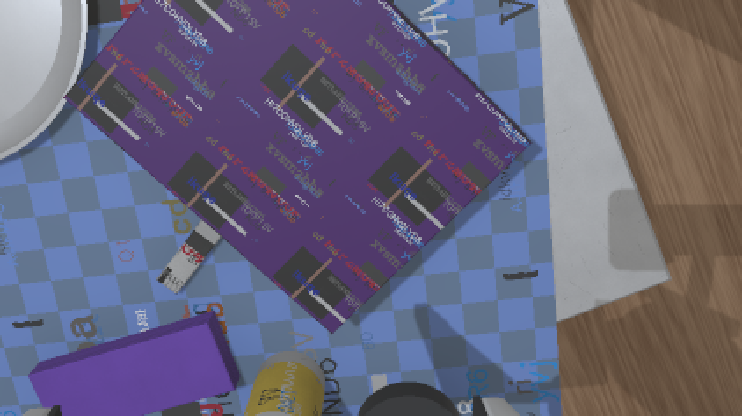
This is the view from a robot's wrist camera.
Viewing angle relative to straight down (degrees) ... 16
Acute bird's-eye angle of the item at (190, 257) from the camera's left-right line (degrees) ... 52
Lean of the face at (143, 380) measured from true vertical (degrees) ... 90
